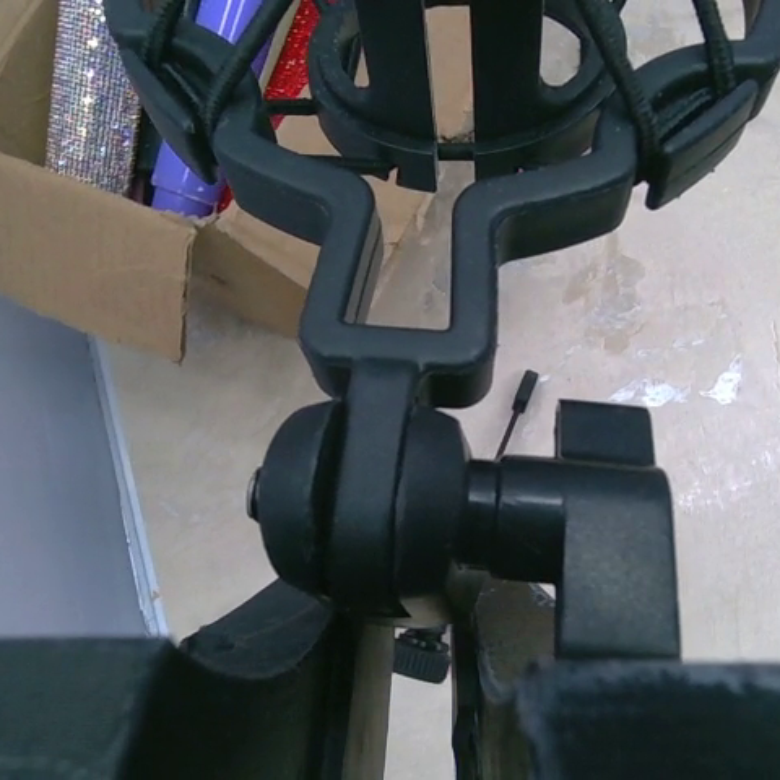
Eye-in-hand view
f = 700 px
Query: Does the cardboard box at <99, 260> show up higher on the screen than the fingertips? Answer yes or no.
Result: Yes.
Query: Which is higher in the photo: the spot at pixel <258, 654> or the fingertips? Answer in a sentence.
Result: In the photo, the fingertips appear higher than the spot at pixel <258, 654>.
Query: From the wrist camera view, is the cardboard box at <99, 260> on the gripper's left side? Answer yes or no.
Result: Yes
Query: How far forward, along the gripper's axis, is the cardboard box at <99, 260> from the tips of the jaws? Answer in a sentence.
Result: The axial distance from the jaws to the cardboard box at <99, 260> is 153 mm.
